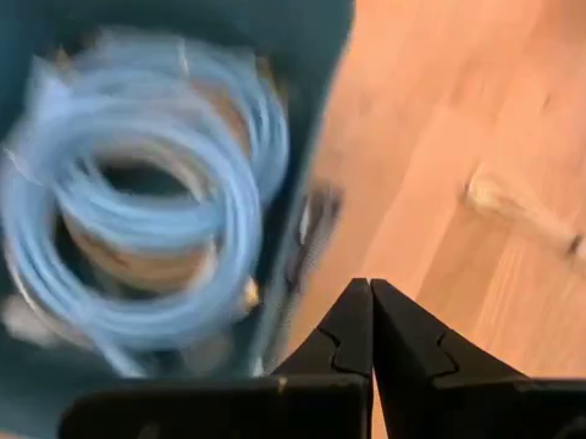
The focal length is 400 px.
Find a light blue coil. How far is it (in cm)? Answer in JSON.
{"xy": [136, 115], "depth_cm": 23.7}
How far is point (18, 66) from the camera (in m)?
0.232
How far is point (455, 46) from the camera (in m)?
0.329
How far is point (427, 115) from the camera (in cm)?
31.7
